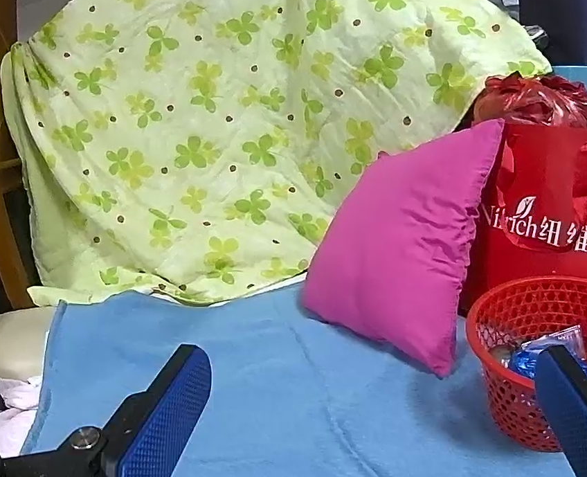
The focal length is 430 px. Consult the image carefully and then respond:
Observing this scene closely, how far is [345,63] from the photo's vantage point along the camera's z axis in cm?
93.9

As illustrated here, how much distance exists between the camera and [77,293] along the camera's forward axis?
935mm

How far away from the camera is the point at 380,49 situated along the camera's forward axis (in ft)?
2.854

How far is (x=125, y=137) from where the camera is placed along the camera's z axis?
1.117 metres

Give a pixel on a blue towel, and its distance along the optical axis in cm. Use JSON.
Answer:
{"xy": [342, 450], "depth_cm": 47.0}

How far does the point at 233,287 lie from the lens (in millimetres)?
1047

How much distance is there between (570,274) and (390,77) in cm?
58.7

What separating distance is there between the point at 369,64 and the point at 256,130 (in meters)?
0.411

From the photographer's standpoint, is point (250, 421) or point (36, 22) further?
point (36, 22)

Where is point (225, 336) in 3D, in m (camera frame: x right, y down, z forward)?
(-0.133, 0.185, 0.791)

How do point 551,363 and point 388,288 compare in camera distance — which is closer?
point 551,363

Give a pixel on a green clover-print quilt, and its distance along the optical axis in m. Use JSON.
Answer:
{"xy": [233, 91], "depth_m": 1.164}

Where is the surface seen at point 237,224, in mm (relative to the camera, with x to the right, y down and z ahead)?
(-151, -37, 1147)

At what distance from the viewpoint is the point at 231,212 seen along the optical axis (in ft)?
3.818

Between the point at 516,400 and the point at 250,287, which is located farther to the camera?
the point at 250,287

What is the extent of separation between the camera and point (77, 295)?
0.925 m

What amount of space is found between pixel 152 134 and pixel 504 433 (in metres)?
1.097

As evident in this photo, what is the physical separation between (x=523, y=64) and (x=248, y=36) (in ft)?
2.523

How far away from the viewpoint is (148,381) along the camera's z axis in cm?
70.7

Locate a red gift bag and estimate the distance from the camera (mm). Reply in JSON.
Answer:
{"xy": [570, 214], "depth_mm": 484}

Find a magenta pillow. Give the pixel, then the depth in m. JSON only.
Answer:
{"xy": [405, 242], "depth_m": 0.613}
